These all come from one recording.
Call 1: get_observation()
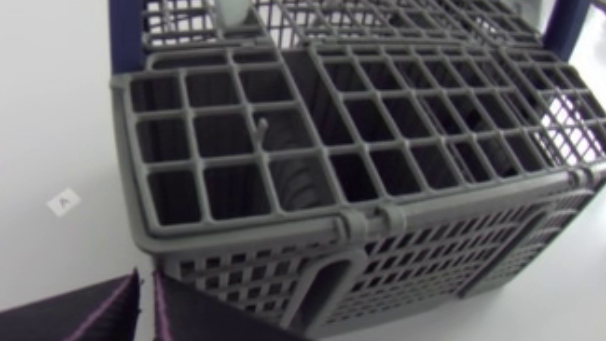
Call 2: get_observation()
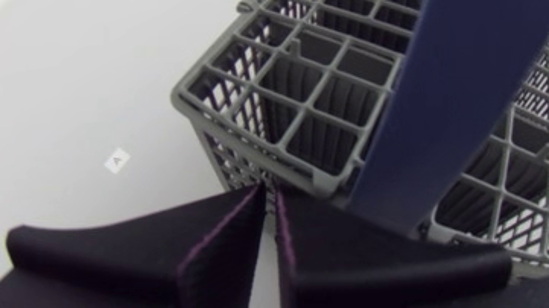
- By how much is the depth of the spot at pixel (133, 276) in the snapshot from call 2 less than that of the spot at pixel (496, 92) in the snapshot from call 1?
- 12.6 cm.
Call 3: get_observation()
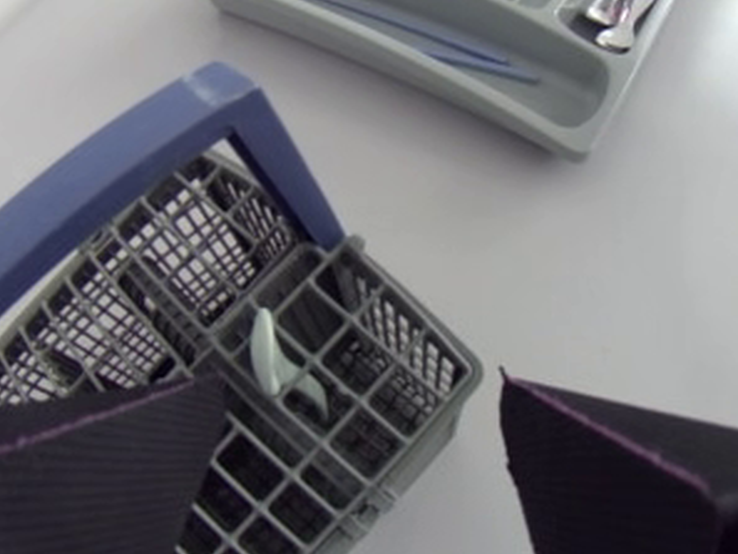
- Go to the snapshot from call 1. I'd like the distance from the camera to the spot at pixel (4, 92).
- 27.5 cm.
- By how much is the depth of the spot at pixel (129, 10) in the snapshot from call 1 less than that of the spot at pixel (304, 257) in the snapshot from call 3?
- 7.8 cm.
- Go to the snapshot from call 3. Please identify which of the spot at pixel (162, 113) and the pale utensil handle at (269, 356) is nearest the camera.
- The spot at pixel (162, 113).
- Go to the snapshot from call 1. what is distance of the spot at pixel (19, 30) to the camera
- 33.4 cm.
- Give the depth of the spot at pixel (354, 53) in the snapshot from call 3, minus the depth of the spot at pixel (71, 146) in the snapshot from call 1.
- 12.2 cm.
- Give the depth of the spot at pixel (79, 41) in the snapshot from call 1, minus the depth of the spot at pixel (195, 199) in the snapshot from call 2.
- 10.9 cm.
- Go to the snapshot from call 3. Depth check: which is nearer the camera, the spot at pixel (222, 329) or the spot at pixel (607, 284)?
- The spot at pixel (222, 329).
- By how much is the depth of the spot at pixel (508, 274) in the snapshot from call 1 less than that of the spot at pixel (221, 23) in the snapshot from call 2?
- 6.4 cm.
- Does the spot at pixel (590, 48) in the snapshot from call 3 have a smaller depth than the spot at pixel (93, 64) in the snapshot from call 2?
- No.
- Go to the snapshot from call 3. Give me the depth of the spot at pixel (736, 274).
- 29.3 cm.
